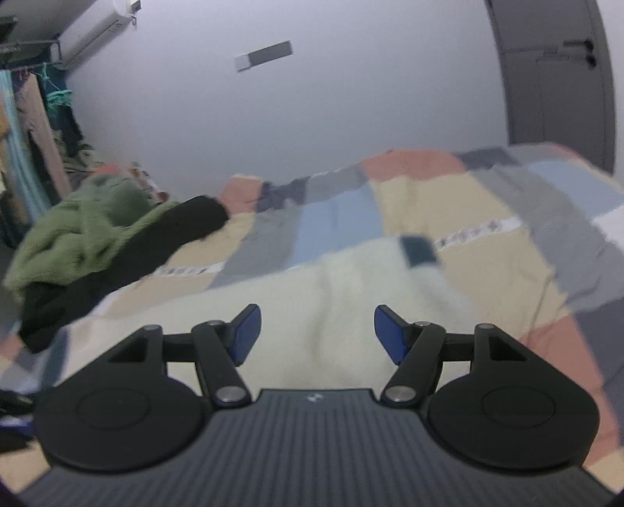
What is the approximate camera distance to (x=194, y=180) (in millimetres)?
1862

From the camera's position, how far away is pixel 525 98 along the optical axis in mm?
1136

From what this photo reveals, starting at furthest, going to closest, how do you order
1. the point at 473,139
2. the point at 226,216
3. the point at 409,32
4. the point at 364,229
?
the point at 473,139 → the point at 409,32 → the point at 226,216 → the point at 364,229

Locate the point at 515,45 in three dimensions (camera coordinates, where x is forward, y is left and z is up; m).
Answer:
(1.004, -1.048, 1.042)

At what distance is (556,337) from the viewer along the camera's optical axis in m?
0.21

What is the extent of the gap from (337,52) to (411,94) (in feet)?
1.59

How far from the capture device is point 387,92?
58.11 inches

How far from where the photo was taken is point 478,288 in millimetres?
305

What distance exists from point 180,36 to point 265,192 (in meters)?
1.47

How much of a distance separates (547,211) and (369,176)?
39.3 cm

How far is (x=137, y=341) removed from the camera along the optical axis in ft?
0.24

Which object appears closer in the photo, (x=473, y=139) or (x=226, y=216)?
(x=226, y=216)

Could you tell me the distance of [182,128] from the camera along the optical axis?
167.6cm

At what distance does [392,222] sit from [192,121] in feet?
5.50

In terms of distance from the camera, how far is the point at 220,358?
0.07 metres

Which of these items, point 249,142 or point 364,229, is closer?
point 364,229

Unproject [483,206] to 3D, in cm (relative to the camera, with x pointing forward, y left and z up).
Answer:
(45.0, -28.9, 6.0)

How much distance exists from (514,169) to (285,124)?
1.37 m

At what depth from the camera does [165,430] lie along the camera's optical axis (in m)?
0.04

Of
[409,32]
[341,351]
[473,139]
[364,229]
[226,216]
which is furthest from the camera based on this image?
[473,139]

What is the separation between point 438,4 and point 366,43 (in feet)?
1.75

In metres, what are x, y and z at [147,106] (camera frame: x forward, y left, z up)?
(1.598, 1.172, 0.925)
